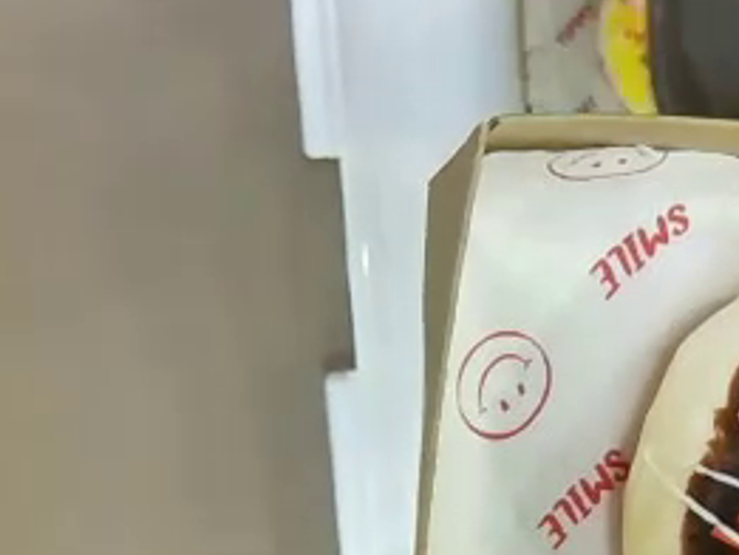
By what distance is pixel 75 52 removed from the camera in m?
0.454

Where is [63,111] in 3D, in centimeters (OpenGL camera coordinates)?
(-13.9, 7.9, -45.7)

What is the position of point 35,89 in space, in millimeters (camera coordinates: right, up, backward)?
(-152, 90, -454)

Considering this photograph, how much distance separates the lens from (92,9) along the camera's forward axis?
45.2 cm

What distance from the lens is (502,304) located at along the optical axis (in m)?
0.145

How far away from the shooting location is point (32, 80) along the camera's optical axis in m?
0.453

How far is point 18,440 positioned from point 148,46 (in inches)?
7.80

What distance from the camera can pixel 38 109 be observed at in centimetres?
45.5

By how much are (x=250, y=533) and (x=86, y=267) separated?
6.08 inches

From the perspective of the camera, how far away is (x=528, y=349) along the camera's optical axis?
5.75 inches

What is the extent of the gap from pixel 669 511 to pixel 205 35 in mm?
365

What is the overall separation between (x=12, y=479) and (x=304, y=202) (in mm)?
197

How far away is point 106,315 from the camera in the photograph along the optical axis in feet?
1.555

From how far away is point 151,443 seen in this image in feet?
1.594

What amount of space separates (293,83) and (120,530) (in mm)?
233

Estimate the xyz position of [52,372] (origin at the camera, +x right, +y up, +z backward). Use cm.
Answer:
(-15.1, -4.3, -47.5)

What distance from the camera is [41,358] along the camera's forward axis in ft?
1.554
